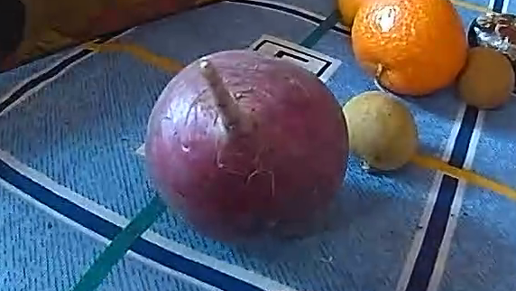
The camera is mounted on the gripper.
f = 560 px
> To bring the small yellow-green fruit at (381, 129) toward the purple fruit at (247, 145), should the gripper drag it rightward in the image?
no
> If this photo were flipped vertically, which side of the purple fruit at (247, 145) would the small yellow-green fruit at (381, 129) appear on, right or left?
right
